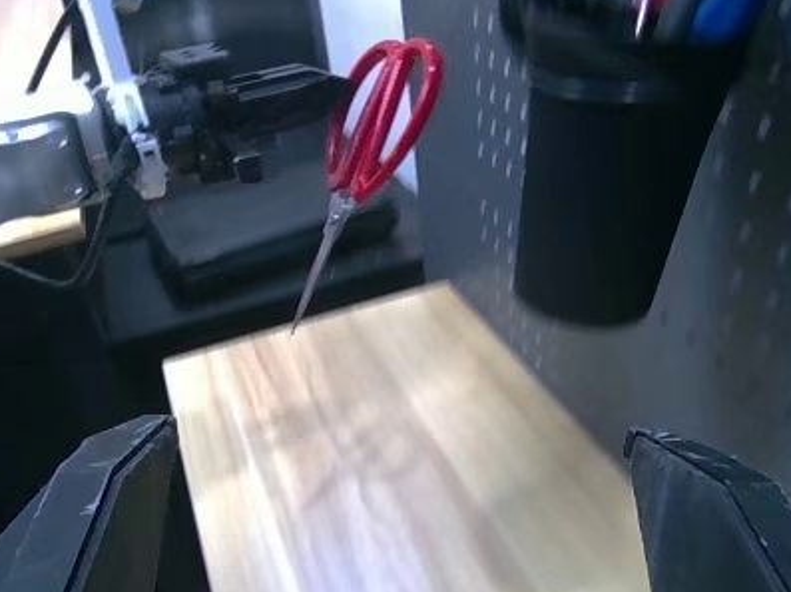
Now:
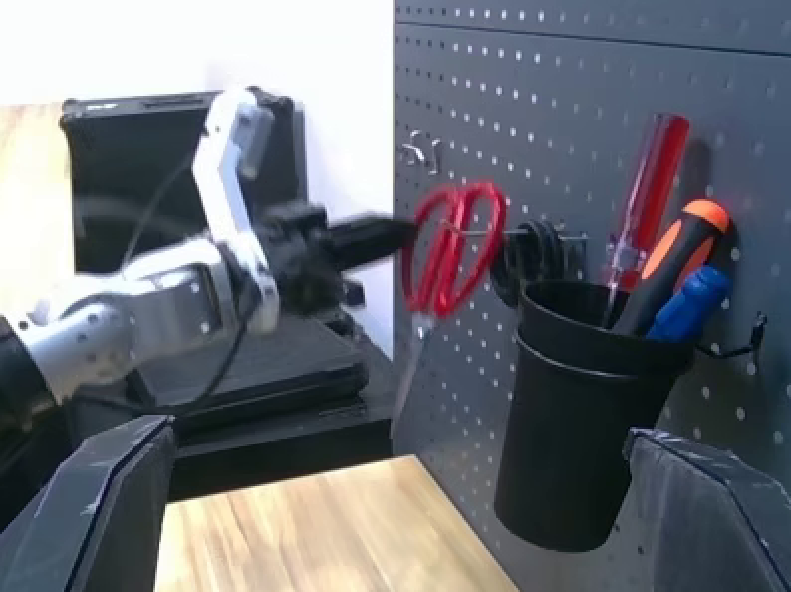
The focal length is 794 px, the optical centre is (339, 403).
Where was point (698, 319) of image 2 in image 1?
[749, 9]
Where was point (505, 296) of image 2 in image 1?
[521, 60]
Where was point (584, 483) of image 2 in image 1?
[614, 243]
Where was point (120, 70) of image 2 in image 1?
out of view
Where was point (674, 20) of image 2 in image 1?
out of view
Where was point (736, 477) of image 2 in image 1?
on the gripper
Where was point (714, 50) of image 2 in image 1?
out of view
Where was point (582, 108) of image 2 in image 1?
out of view
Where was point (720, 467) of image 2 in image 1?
on the gripper
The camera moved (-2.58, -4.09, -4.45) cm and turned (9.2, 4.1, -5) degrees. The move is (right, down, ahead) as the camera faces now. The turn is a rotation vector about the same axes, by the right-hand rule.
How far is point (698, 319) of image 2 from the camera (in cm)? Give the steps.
Same point in image 1: (749, 9)
Lens distortion: small
Without the rotation = (749, 9) rotated by (-9.2, -4.1, 5) degrees = (682, 198)
Disparity in y = 198 - 319 = -121 px
Pixels from centre = 198 - 403 = -205 px
Depth = (focal length · move down - pixels from centre · move ahead) / disparity = (794 · (-4.09) - (-205) · (-4.45)) / (-121) = (-3247.46 - 912.25) / (-121) = -4159.71 / (-121) = 34.4 cm
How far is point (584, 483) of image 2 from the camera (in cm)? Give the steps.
Same point in image 1: (614, 243)
Lens distortion: small
Without the rotation = (614, 243) rotated by (-9.2, -4.1, 5) degrees = (555, 396)
Disparity in y = 396 - 483 = -87 px
Pixels from centre = 396 - 403 = -7 px
Depth = (focal length · move down - pixels from centre · move ahead) / disparity = (794 · (-4.09) - (-7) · (-4.45)) / (-87) = (-3247.46 - 31.15) / (-87) = -3278.61 / (-87) = 37.7 cm
